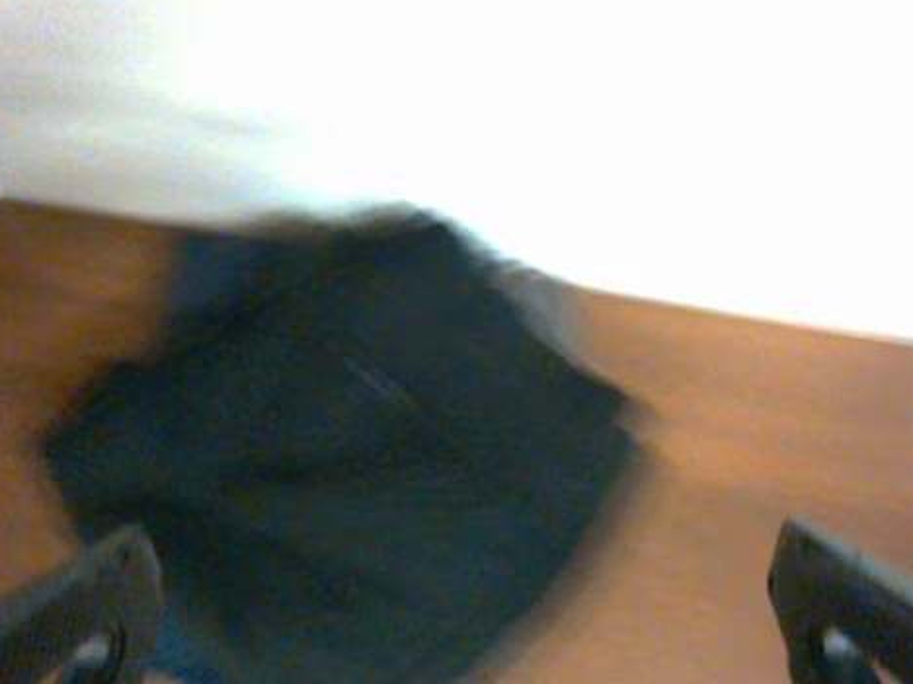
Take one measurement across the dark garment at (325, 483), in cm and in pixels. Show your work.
True size ≈ 27.6 cm
Edges: (184, 628), (504, 299)
Size in pixels = √((504 − 184)² + (628 − 299)²) = 459 px
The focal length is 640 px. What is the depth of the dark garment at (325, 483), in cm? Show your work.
Distance from the camera = focal length × true size ÷ size in pixels = 640 × 27.6 ÷ 459 = 38.5 cm
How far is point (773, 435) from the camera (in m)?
0.469
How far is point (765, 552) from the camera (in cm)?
43.0
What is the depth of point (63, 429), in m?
0.376
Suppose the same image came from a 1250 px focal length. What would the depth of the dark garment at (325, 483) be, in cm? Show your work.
Distance from the camera = focal length × true size ÷ size in pixels = 1250 × 27.6 ÷ 459 = 75.2 cm
